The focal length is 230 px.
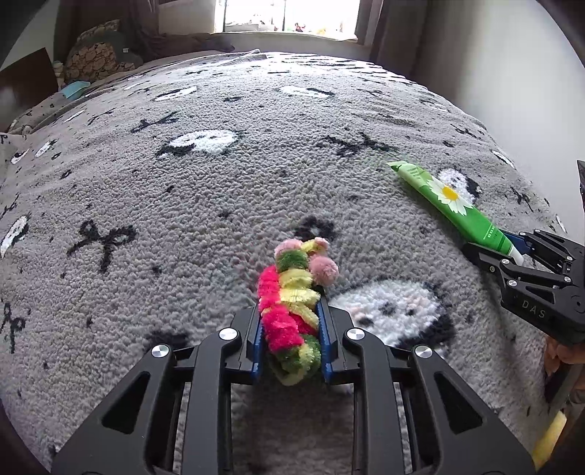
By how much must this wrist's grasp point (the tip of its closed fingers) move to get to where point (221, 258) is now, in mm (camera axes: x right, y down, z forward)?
(-44, -20, 4)

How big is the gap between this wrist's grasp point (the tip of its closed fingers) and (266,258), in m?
0.03

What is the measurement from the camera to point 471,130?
1.288 feet

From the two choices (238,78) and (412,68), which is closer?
(238,78)

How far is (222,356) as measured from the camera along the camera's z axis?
0.06 metres

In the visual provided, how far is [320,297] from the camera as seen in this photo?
102 mm

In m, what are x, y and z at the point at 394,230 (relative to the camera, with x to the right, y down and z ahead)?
(0.077, -0.003, 0.160)

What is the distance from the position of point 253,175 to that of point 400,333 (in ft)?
0.53

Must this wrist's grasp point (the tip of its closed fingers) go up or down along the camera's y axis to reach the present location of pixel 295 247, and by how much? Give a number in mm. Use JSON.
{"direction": "up", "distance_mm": 28}

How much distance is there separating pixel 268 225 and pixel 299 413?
11.7 cm

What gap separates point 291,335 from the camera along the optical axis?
0.260 ft

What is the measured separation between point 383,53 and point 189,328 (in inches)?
67.23

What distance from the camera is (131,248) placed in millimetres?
132

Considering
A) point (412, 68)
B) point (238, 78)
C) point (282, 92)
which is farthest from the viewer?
point (412, 68)

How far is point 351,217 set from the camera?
0.540ft

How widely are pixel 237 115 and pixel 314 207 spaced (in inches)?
7.52

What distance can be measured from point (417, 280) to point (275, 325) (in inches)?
4.15

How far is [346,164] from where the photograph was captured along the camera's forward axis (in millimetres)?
208

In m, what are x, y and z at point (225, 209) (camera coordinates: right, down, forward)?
(-0.050, -0.019, 0.160)

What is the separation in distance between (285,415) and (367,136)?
28.4 cm

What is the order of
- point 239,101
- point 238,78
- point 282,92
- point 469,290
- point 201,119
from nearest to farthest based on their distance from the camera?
point 469,290 → point 201,119 → point 239,101 → point 282,92 → point 238,78

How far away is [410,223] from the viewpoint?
166 mm

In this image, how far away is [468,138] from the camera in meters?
0.35

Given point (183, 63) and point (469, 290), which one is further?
point (183, 63)

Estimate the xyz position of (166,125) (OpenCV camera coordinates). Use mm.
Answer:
(-175, -152, 249)

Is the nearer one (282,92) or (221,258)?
(221,258)

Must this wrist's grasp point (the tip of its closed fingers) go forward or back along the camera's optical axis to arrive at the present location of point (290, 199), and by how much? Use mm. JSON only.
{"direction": "forward", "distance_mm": 40}
